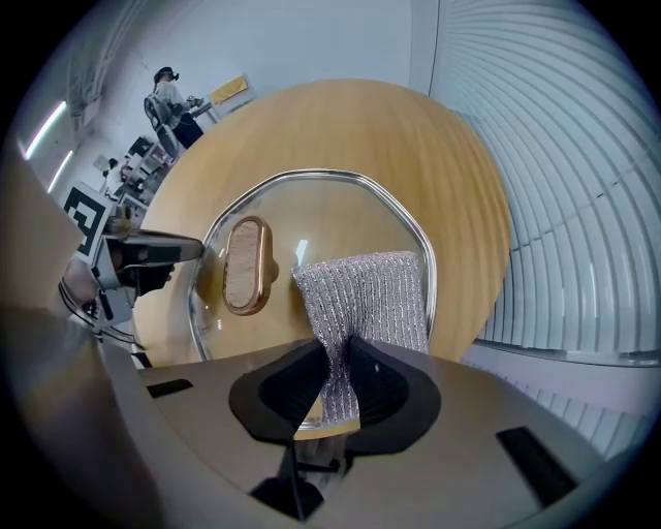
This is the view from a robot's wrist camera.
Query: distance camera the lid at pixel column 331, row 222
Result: 17.4cm
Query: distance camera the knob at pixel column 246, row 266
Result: 9.4cm
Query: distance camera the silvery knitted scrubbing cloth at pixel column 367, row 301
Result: 10.7cm
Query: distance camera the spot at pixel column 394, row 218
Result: 16.2cm
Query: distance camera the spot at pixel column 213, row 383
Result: 4.2cm
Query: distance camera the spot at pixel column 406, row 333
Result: 10.4cm
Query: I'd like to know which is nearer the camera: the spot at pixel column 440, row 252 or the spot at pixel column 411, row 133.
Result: The spot at pixel column 440, row 252
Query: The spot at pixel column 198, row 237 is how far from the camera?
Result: 21.5cm
